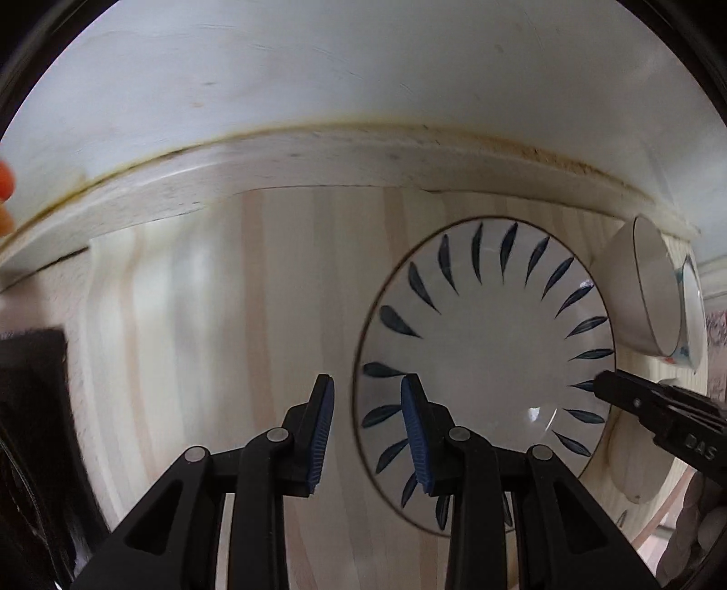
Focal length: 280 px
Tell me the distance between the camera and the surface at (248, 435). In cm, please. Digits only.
12.4
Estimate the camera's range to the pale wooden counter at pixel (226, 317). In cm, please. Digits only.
13.2
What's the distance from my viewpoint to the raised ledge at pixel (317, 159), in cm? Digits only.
12.5
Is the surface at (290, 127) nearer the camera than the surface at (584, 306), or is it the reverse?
surface at (290, 127)
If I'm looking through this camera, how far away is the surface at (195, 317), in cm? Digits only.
12.9
